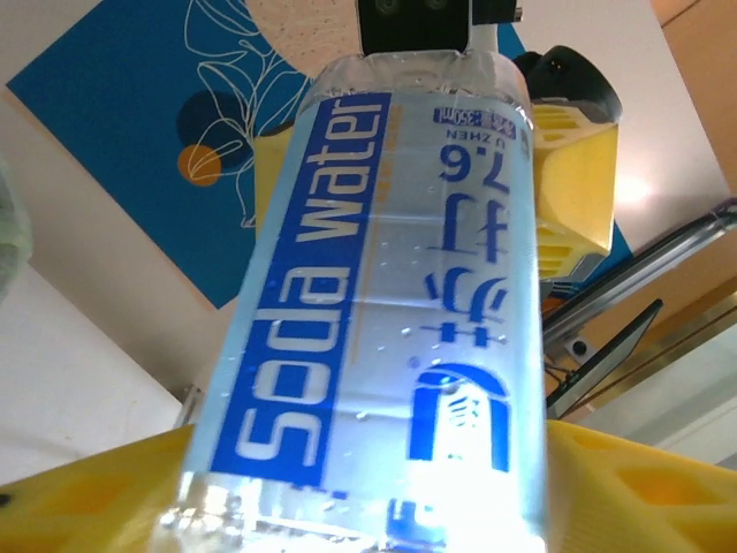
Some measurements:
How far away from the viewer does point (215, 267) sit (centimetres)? Roughly 71.1cm.
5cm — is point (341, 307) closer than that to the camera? no
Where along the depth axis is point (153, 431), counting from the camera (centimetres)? Looks like 63.1cm.
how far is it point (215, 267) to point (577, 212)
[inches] I'd say 26.3in.
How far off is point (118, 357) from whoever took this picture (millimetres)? Estimated at 656mm.
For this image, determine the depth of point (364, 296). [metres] Looks like 0.074m.
